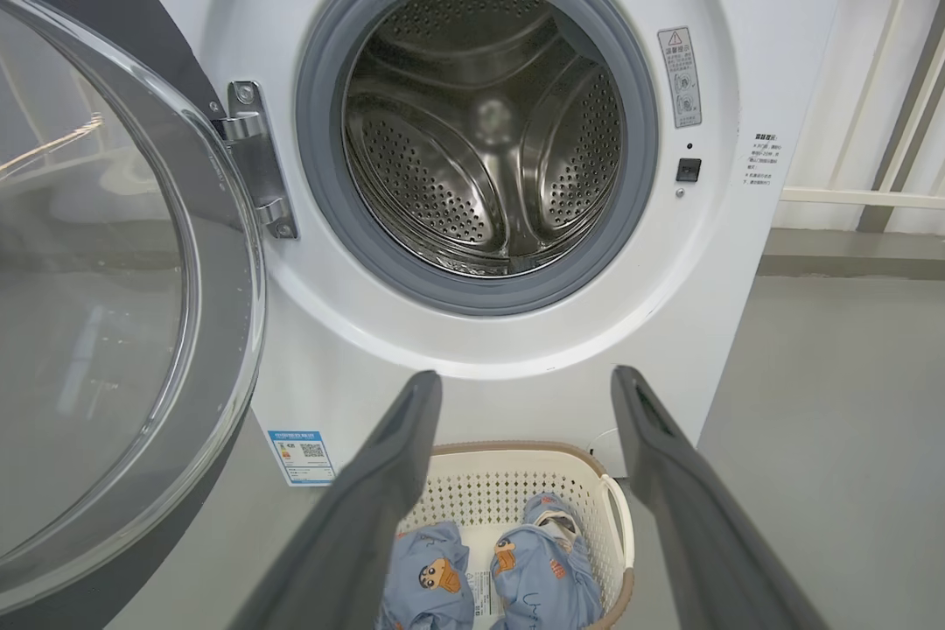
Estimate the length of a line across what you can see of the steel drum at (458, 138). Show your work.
Real size ~ 25.2 cm
Endpoints: (345, 138), (620, 138)
Apparent size = 620 - 345 = 275 px
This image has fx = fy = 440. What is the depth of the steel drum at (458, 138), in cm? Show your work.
Distance = focal length * real size / apparent size = 440 * 25.2 / 275 = 40.3 cm
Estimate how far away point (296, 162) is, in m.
0.373
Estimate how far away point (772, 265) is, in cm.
126.2
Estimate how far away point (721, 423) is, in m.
0.746
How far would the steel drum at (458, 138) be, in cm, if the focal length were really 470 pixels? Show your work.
Distance = focal length * real size / apparent size = 470 * 25.2 / 275 = 43.1 cm
